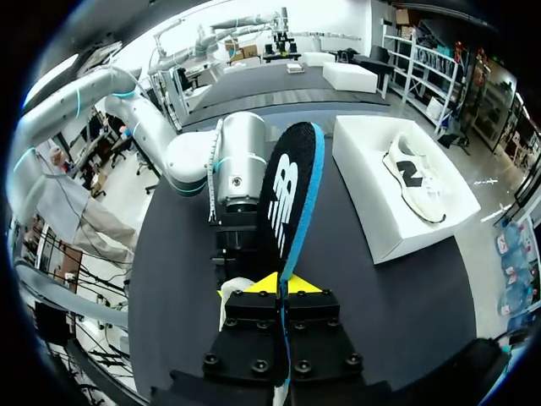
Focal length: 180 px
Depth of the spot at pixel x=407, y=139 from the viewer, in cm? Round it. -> 43
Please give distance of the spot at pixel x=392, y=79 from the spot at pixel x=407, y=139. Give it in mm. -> 4553
